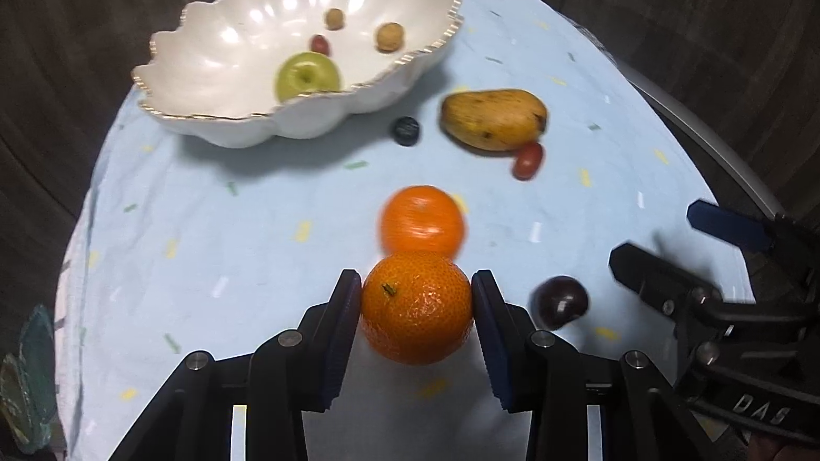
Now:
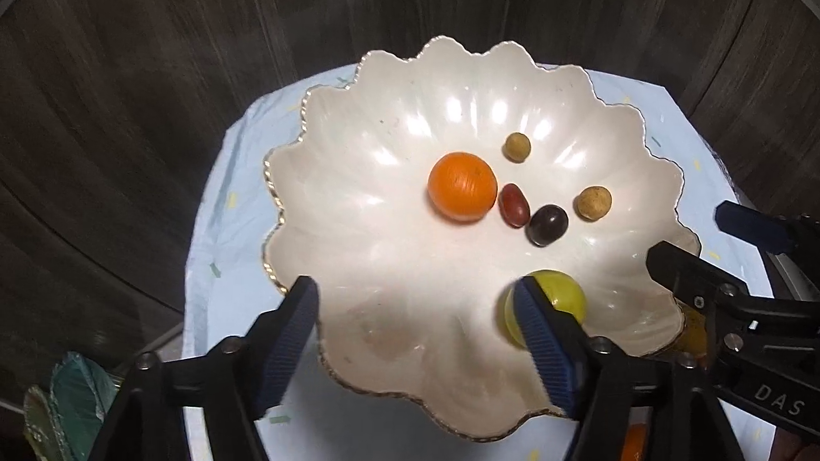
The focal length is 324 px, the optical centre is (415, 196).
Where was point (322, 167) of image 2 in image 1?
[191, 44]
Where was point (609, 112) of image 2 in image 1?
out of view
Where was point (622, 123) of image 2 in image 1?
out of view
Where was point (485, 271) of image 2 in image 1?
hidden
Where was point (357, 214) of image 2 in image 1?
[211, 72]
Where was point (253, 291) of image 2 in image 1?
[142, 131]
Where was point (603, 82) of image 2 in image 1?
out of view
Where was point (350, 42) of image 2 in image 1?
out of view
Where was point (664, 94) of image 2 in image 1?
out of view
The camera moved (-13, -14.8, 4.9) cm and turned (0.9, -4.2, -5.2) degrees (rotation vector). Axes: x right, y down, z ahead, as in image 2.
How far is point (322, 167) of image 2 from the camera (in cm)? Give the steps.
Same point in image 1: (191, 44)
Lens distortion: too large to triangulate
Depth by eye ≈ 20.8 cm
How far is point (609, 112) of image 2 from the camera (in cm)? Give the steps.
Same point in image 1: out of view, so can't triangulate
Depth by eye ≈ 22.8 cm
